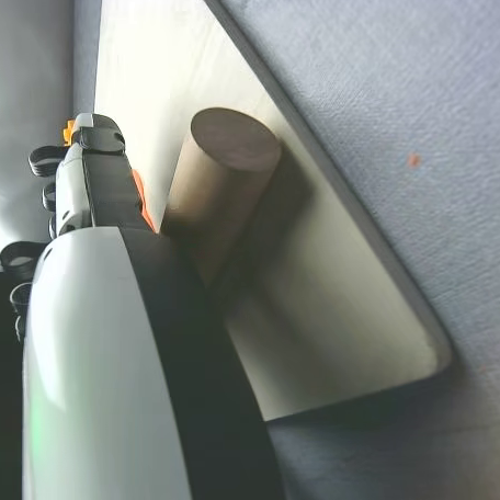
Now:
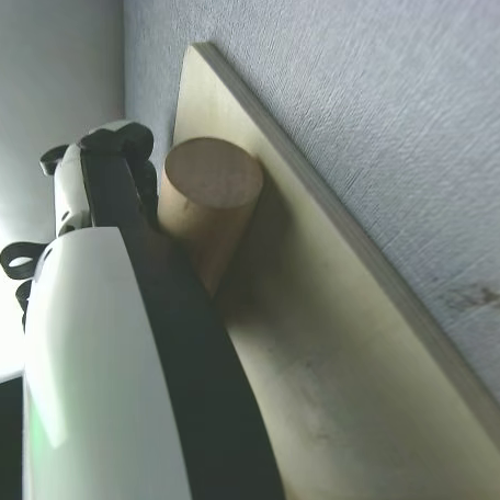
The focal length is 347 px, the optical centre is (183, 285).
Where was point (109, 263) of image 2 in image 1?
moved
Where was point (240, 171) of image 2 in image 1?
moved
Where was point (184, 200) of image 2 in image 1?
moved
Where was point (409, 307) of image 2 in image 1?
[224, 17]
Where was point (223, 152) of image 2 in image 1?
moved
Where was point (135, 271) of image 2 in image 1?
on the gripper
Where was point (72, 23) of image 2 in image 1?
out of view
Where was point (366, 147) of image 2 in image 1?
moved
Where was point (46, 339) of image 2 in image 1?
on the gripper
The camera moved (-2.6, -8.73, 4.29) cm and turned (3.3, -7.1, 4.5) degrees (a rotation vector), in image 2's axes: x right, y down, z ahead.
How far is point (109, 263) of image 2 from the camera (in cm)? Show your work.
Same point in image 1: it moved, so can't triangulate
Depth ≈ 7.1 cm
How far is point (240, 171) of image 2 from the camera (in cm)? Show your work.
Same point in image 1: it moved, so can't triangulate
Depth ≈ 9.0 cm
